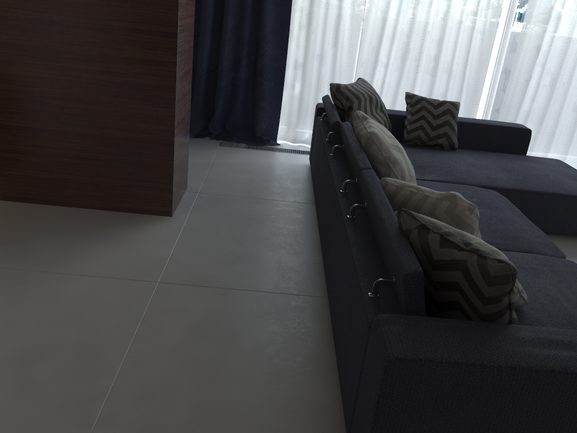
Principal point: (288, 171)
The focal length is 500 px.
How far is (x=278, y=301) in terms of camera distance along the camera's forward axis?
2153 millimetres

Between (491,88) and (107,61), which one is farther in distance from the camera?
(491,88)

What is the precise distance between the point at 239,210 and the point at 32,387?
1586 millimetres

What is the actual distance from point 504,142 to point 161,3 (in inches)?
106

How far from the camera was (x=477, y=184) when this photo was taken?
2.99 m

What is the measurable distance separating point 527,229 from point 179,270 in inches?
66.2

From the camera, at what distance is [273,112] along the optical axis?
4.30 m

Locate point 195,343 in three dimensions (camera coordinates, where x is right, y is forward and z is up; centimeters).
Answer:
(-35, 184, -63)

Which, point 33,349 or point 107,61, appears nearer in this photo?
point 33,349

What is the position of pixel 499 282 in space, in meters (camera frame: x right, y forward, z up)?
(0.52, 1.22, -0.27)

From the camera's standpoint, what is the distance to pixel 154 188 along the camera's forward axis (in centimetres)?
275

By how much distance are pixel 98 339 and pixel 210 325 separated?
41cm

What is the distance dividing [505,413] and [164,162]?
2.03 meters

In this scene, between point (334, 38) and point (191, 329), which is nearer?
point (191, 329)

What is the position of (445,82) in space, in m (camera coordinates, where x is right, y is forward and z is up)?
(1.34, 4.26, 0.77)

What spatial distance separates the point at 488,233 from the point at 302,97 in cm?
233

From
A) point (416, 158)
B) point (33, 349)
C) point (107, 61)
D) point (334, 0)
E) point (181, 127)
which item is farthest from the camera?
point (334, 0)

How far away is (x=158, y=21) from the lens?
2.46 m

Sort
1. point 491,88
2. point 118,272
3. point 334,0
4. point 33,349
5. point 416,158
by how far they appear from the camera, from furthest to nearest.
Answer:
point 491,88, point 334,0, point 416,158, point 118,272, point 33,349

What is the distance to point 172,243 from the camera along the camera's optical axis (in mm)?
2532

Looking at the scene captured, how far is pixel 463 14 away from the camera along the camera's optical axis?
13.4ft

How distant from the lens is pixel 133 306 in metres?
2.01

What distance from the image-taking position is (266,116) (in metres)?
4.30
